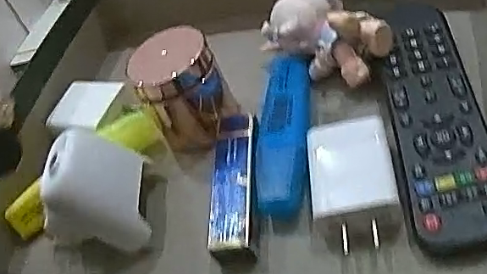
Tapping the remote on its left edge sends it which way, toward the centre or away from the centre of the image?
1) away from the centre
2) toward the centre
1
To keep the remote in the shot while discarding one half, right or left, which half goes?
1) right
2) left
2
